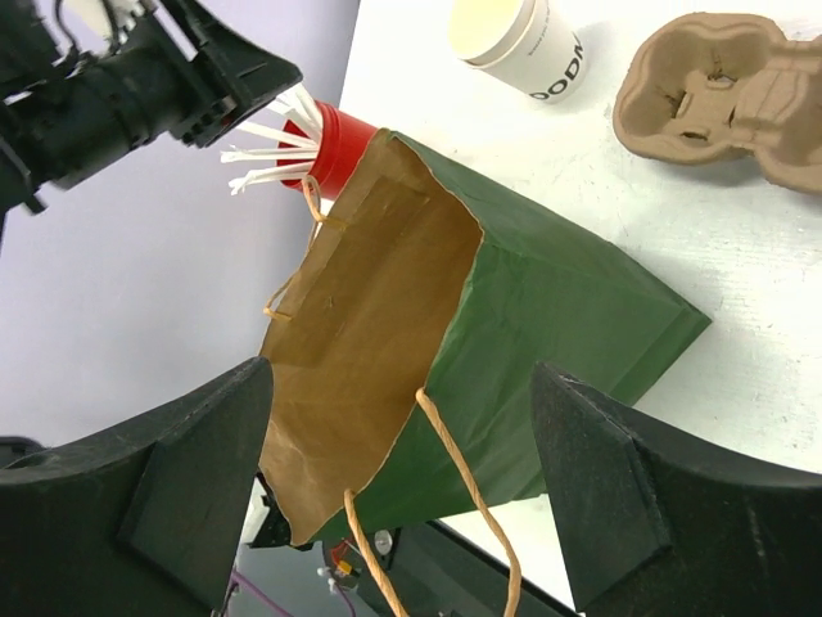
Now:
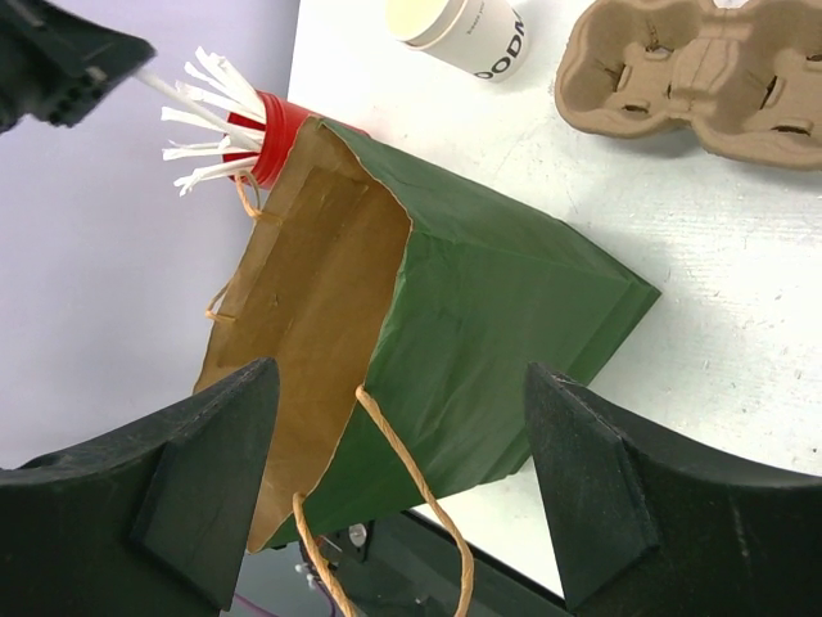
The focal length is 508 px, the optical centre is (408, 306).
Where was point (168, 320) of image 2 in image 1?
[211, 317]
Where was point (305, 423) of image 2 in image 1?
[347, 425]
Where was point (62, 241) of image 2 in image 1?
[119, 234]
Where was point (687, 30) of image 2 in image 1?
[754, 60]
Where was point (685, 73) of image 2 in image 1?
[750, 103]
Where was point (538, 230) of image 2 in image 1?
[595, 250]
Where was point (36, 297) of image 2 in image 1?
[91, 286]
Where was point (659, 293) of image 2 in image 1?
[710, 321]
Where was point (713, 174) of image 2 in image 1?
[772, 204]
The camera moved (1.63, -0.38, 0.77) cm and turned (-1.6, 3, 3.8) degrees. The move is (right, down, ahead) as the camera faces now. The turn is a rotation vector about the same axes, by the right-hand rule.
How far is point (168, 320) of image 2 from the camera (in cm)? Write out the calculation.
In image 1: (211, 317)
Lens distortion: small
Without the rotation = (211, 317) rotated by (1.6, -3, -3.8) degrees = (181, 317)
Disparity in x = 181 - 168 = 13 px
Pixels from centre = 181 - 408 = -227 px
Depth = (focal length * move right - pixels from centre * move ahead) / disparity = (508 * 1.63 - (-227) * 0.77) / 13 = (828.04 - (-174.79)) / 13 = 1002.83 / 13 = 77.1 cm
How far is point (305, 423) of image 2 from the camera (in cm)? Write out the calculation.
In image 1: (347, 425)
Lens distortion: small
Without the rotation = (347, 425) rotated by (1.6, -3, -3.8) degrees = (328, 416)
Disparity in x = 328 - 305 = 23 px
Pixels from centre = 328 - 408 = -80 px
Depth = (focal length * move right - pixels from centre * move ahead) / disparity = (508 * 1.63 - (-80) * 0.77) / 23 = (828.04 - (-61.6)) / 23 = 889.64 / 23 = 38.7 cm
